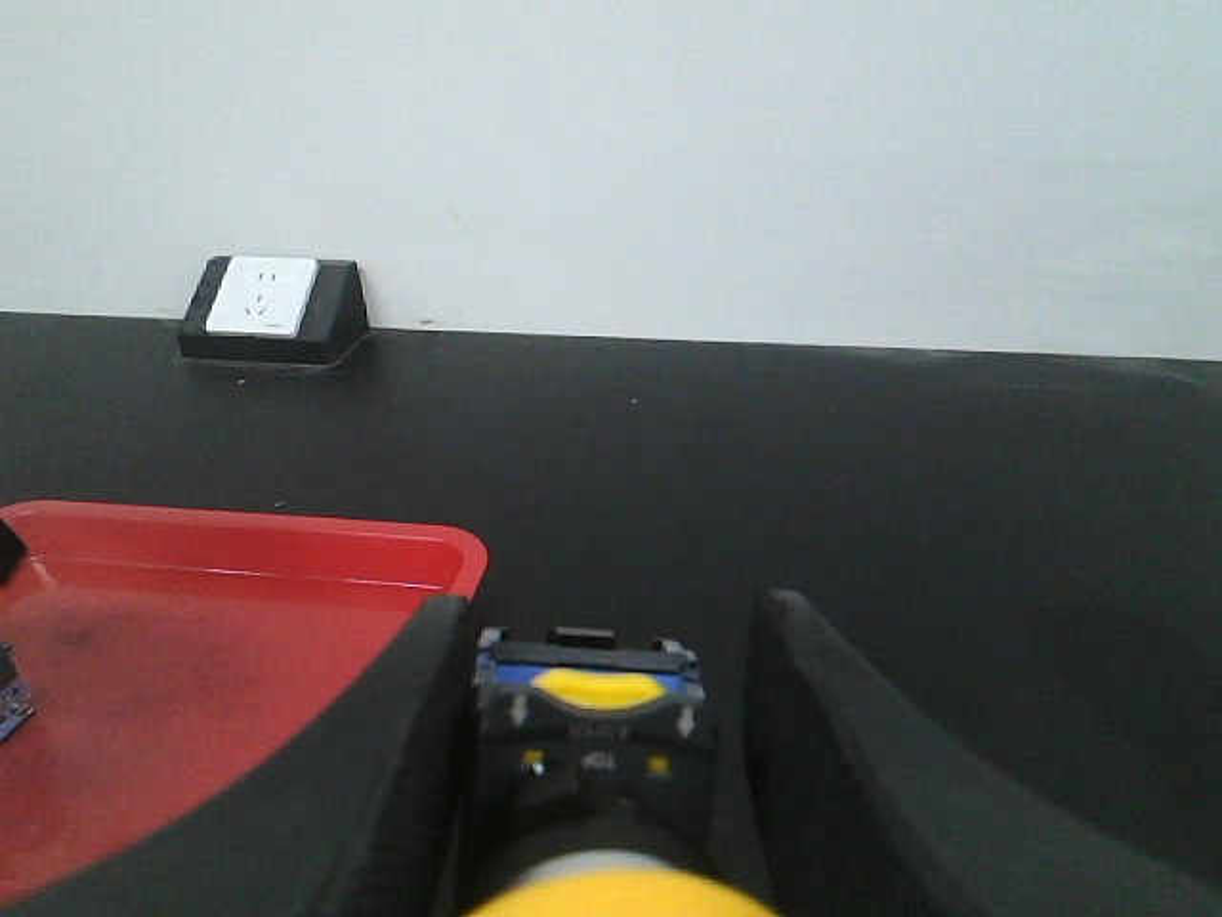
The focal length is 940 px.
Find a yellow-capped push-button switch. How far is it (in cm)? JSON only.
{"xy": [583, 688], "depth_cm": 9.2}
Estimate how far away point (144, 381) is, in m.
0.828
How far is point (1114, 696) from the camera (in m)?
0.475
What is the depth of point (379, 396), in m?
0.789
